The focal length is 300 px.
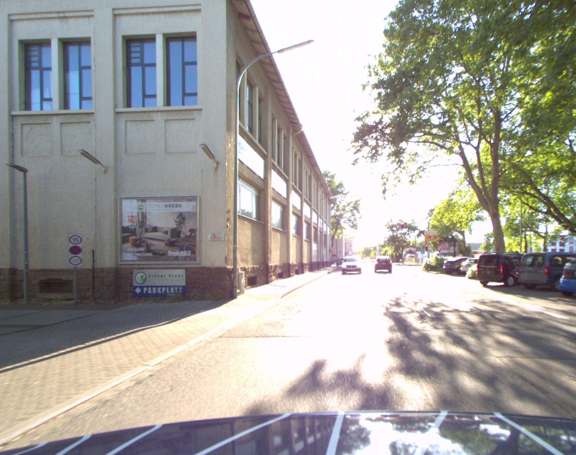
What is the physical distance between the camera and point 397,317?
763cm

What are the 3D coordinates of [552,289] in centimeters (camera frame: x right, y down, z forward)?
(1145, 259, 1112)

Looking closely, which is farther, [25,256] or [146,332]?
[25,256]

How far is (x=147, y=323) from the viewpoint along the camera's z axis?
8865mm

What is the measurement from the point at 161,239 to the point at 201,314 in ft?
12.0

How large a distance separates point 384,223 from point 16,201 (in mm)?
66669

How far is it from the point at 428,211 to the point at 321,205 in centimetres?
4044

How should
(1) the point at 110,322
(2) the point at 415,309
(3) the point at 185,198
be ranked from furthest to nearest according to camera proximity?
(3) the point at 185,198
(1) the point at 110,322
(2) the point at 415,309

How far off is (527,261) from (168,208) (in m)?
15.6

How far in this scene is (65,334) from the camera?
27.0 ft

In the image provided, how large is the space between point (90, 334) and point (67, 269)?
5307 mm

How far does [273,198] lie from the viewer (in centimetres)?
1813

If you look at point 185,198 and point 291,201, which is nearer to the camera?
point 185,198

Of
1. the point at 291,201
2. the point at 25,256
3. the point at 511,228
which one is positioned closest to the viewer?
the point at 25,256

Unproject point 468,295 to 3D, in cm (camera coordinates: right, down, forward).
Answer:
(778, 289, 1170)

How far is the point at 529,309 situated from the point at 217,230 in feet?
35.4

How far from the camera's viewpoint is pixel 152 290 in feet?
39.3

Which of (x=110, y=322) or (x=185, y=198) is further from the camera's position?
(x=185, y=198)

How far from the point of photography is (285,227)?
2120 centimetres

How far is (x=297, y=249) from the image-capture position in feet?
79.0

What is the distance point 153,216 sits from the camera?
12.3 metres

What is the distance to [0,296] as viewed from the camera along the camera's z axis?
13.3 m

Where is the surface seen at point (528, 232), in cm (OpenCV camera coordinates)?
(4311, 57, 4788)
